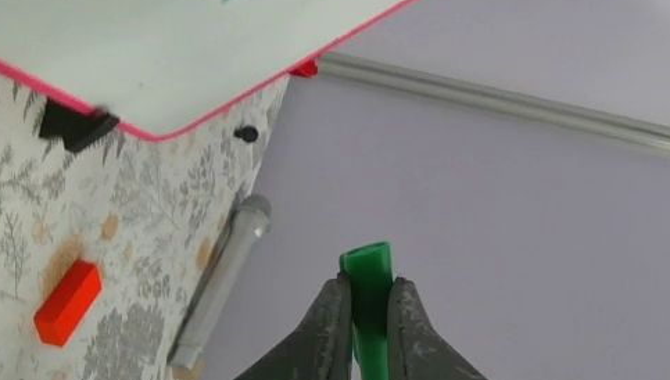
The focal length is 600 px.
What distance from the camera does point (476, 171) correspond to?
86.2cm

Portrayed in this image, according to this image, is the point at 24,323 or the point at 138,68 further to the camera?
the point at 24,323

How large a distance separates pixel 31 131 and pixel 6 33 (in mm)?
94

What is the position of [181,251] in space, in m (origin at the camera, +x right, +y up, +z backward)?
(-0.149, -0.061, -0.590)

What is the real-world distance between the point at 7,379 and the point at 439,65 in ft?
2.296

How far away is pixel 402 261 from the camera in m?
0.804

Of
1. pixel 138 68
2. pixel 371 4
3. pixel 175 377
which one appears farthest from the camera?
pixel 175 377

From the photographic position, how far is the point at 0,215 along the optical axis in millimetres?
310

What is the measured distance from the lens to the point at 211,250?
2.253ft

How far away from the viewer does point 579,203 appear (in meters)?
0.840

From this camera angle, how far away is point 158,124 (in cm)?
38.8

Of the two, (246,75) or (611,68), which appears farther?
(611,68)

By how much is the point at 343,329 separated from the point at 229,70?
289 mm

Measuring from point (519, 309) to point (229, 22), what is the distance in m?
0.602

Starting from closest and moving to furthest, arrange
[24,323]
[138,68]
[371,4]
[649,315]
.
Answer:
[138,68] → [24,323] → [371,4] → [649,315]

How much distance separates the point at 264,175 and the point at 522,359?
1.413ft

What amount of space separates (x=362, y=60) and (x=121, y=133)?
55.5 cm

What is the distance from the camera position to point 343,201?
2.752ft

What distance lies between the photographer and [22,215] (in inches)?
12.89

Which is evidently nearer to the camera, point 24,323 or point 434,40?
point 24,323

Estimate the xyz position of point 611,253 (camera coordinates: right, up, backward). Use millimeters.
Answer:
(388, -88, -808)

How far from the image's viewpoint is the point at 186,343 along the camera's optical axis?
62.7 cm

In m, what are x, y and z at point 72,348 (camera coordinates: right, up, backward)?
(-0.178, -0.108, -0.412)
